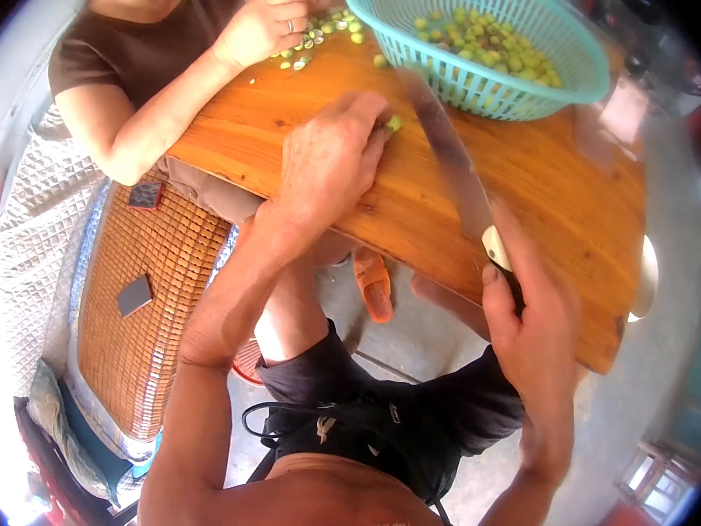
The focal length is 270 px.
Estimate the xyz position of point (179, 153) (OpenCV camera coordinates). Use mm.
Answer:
(-225, -149, 284)

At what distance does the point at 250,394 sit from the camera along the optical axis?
924 millimetres

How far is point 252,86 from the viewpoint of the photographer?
11.05 inches

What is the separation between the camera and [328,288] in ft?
3.032

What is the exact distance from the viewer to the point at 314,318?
1.273 ft

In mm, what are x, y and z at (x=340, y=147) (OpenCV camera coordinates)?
(-7, -83, 181)

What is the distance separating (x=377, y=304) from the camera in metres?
0.863

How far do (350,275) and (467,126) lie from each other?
0.690m

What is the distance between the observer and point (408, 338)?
857mm

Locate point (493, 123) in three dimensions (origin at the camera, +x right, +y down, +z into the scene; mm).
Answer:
(156, -153, 235)

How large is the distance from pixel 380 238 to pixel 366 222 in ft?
0.065

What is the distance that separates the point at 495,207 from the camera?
17.1cm

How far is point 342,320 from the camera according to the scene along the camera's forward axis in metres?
0.900

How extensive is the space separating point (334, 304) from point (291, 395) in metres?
0.533

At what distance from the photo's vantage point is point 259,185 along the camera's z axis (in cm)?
25.6
